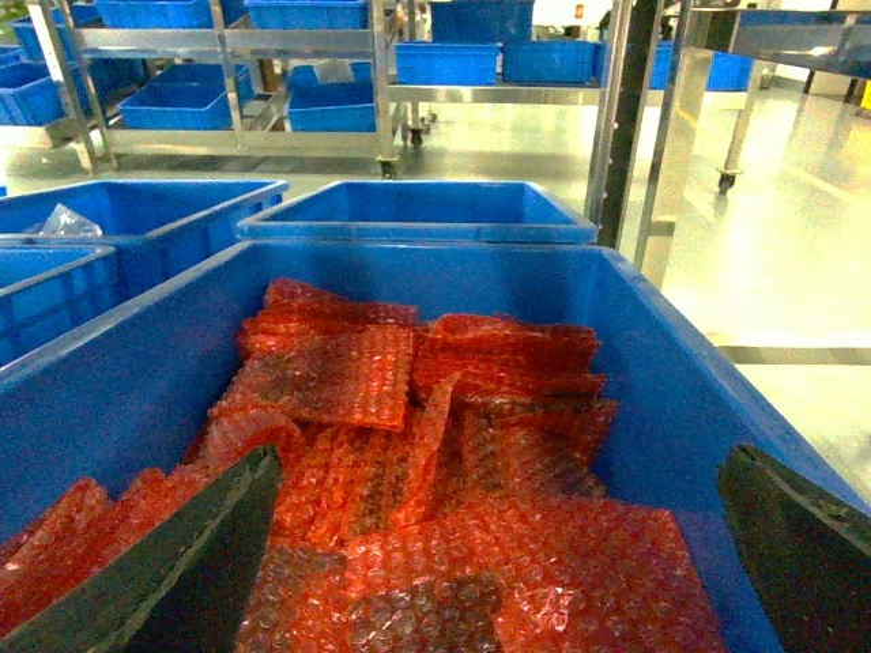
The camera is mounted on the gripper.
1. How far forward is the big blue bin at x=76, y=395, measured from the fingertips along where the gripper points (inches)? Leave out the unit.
5.9
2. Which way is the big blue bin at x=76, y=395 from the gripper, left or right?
left
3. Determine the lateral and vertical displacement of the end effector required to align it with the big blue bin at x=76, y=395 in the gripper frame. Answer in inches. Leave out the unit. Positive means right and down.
(-7.9, 3.8)
